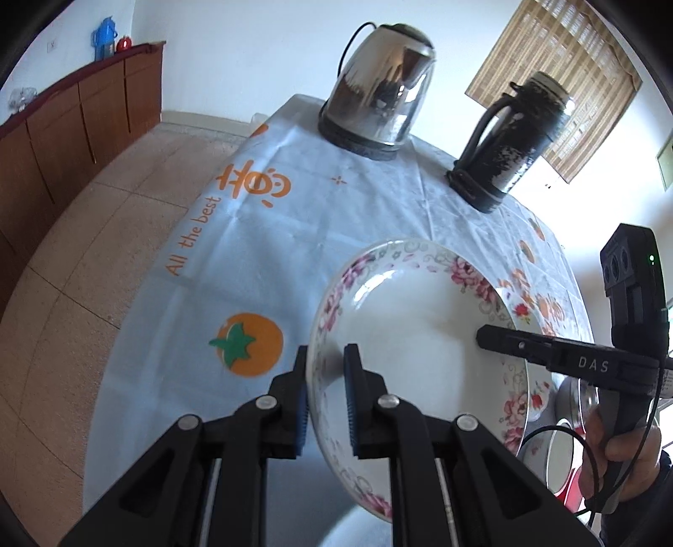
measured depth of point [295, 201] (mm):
285
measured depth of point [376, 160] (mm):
398
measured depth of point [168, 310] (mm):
181
